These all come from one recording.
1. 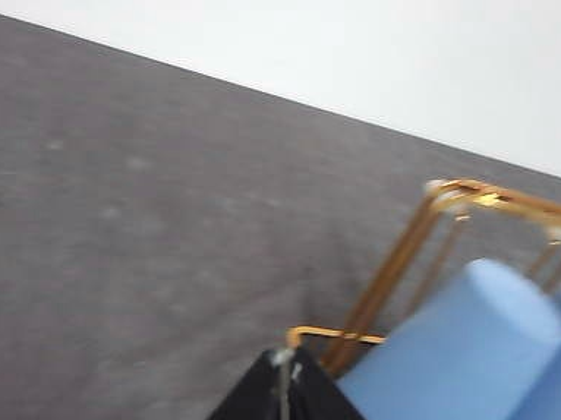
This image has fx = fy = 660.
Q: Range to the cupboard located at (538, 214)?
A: 13.4 inches
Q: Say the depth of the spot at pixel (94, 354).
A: 15.5 inches
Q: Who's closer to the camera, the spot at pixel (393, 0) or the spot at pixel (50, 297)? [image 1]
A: the spot at pixel (50, 297)
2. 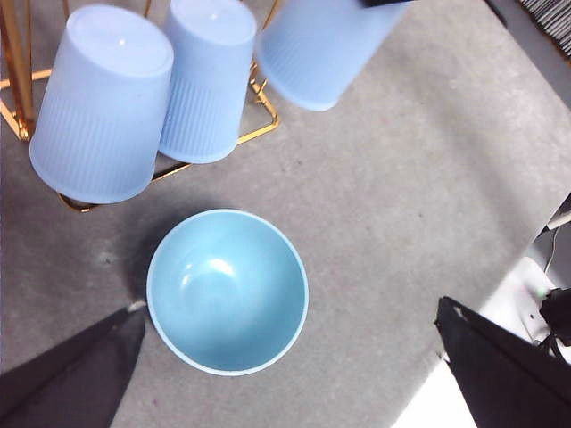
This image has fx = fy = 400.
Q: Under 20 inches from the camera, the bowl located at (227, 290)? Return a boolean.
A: true
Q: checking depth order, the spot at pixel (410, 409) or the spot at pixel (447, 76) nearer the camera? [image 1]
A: the spot at pixel (410, 409)
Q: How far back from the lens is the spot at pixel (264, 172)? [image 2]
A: 16.5 inches
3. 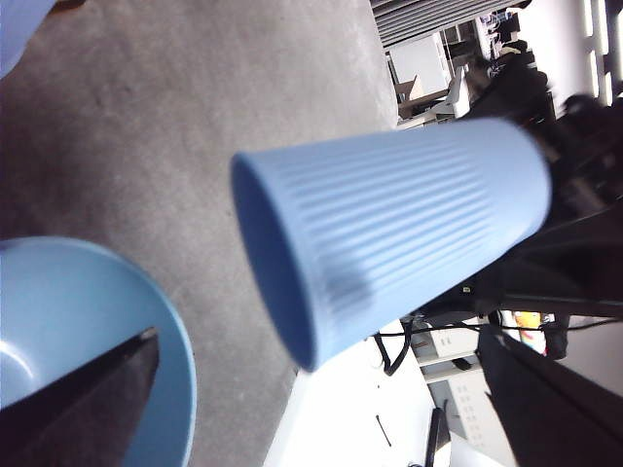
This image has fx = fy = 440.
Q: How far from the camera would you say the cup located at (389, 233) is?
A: 4.9 inches
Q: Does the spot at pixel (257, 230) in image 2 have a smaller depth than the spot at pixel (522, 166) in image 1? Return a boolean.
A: true
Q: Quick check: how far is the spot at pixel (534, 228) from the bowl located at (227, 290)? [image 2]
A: 18.7 inches
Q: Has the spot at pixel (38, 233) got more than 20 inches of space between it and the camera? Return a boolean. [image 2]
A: false
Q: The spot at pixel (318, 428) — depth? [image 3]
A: 15.5 inches
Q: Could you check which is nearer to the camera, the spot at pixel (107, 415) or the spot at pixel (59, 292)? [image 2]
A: the spot at pixel (107, 415)
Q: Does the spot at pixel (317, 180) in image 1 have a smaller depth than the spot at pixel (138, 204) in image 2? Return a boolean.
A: false
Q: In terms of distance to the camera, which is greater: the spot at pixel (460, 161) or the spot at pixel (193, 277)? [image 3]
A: the spot at pixel (193, 277)
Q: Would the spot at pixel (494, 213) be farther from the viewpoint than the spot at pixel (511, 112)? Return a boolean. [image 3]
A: false
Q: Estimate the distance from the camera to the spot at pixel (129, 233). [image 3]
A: 9.7 inches
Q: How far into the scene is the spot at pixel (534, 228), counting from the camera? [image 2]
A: 23.1 inches
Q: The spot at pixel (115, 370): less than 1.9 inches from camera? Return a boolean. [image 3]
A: false
